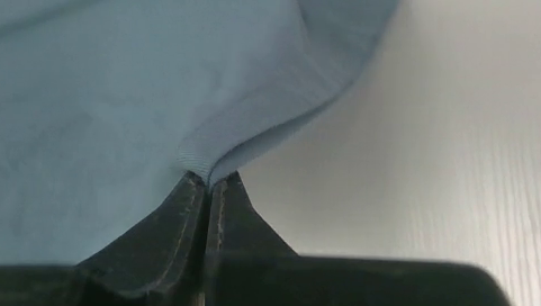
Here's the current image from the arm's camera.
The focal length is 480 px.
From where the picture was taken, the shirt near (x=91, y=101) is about 46.2 centimetres away.
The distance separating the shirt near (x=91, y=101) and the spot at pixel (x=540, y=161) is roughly 38.0 centimetres.
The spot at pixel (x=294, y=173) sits 38.6 centimetres from the camera.
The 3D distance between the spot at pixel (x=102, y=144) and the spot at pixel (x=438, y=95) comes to 29.9 centimetres.
